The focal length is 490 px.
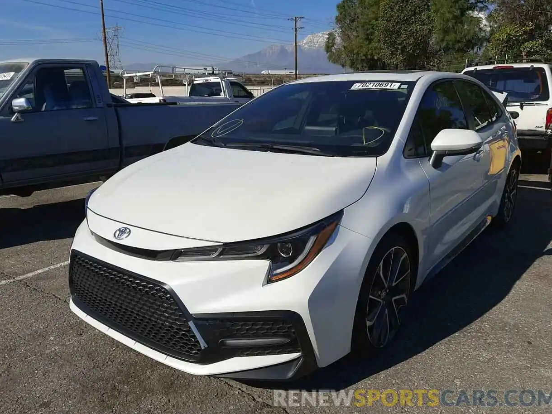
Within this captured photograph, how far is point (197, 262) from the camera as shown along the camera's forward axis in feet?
7.37

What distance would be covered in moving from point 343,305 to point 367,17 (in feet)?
165

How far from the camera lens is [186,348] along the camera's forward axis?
229 centimetres

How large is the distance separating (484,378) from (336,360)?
0.88m

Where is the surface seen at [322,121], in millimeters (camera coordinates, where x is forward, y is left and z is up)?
(3539, -340, 621)

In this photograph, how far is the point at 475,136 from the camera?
3165 millimetres

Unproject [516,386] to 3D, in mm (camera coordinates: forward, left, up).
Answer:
(2578, -1277, -955)

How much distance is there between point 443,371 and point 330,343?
32.8 inches

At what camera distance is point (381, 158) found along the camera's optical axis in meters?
2.87

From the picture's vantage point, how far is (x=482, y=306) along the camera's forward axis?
3485 mm

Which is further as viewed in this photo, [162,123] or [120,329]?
[162,123]

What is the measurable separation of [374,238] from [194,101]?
1018cm

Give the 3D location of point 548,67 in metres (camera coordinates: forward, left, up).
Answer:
(8.03, -4.52, 2.31)

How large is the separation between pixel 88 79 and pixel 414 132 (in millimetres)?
4432

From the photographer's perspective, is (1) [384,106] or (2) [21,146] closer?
(1) [384,106]

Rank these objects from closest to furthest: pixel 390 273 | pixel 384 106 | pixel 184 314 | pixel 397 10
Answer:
pixel 184 314 → pixel 390 273 → pixel 384 106 → pixel 397 10

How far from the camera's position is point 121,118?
6.10 metres

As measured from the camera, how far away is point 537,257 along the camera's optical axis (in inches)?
173

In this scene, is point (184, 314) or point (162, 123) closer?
point (184, 314)

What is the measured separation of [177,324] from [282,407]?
71cm

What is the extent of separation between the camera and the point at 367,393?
255 cm

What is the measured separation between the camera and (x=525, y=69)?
26.6 feet

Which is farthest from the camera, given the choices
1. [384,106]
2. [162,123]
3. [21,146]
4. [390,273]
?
[162,123]
